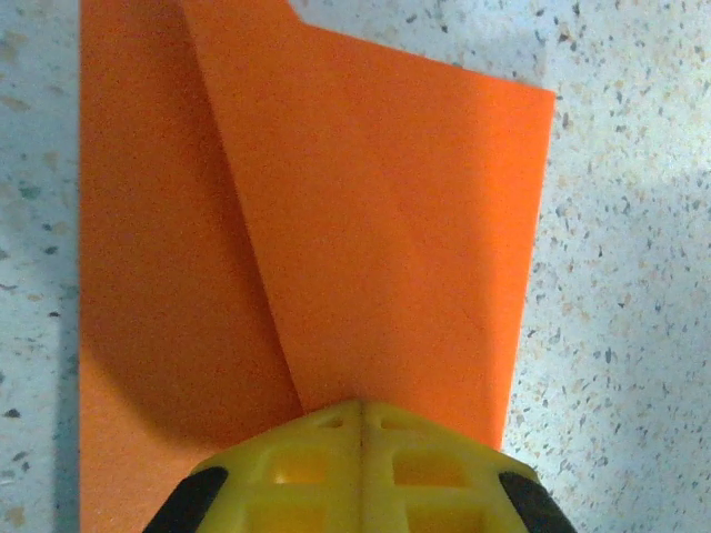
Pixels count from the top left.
From where the picture was taken, point x=491, y=259 is about 0.101 meters away.
From the camera's viewpoint, the closer of point x=41, y=375 and point x=632, y=141 is point x=41, y=375.
Of the two, point x=420, y=152 and point x=6, y=372, the farther is point x=420, y=152.
Seen from the camera, point x=234, y=141 lies at a depth of 0.069 meters.
Looking through the camera, point x=226, y=314 is about 0.074 meters away.
